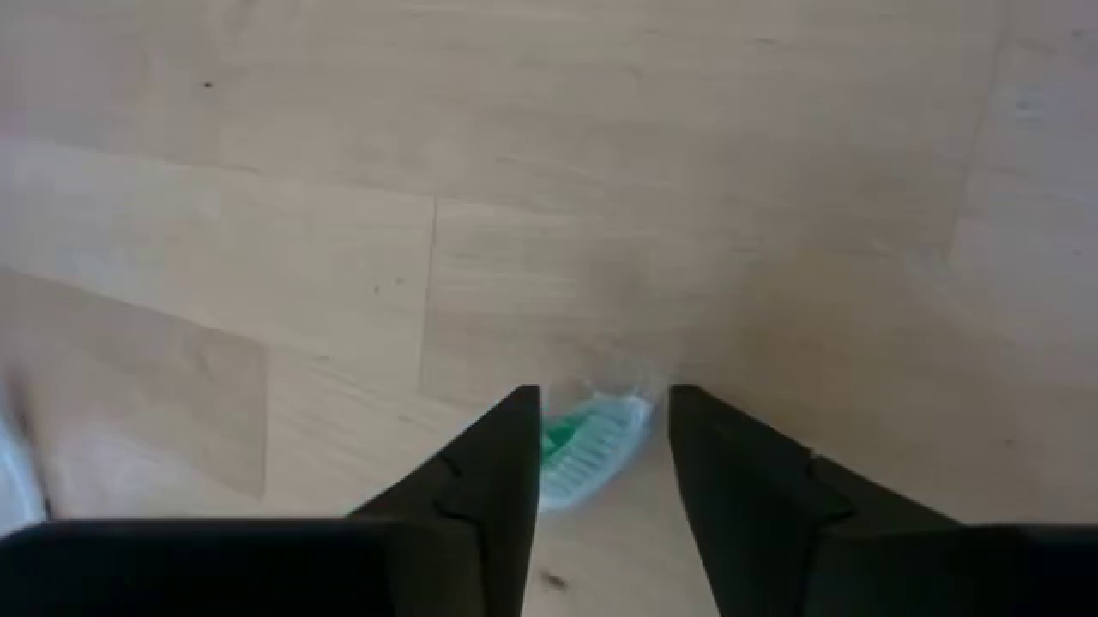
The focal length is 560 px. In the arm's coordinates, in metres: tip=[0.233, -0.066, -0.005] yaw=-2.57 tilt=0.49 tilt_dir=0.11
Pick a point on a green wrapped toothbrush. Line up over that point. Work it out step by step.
Green wrapped toothbrush: pixel (589, 443)
Where the gripper would land: (605, 405)
Error right in the picture ≈ -0.002 m
Error up in the picture ≈ -0.007 m
Picture right, in the arm's axes = (cos(yaw), sin(yaw)) = (cos(-2.57), sin(-2.57)) = (-0.841, -0.541)
Picture up, in the arm's axes = (-sin(yaw), cos(yaw)) = (0.541, -0.841)
Move = error right × picture right + error up × picture up = -0.002 × (-0.841, -0.541) + (-0.007) × (0.541, -0.841) = (-0.002, 0.007) m
Goal = tip + move = (0.233, -0.066) + (-0.002, 0.007) = (0.231, -0.059) m
Distance to move = √((-0.002)² + 0.007²) = 0.007 m
Lined up before the move (within 0.02 m)? 0.007 < 0.02, so yes
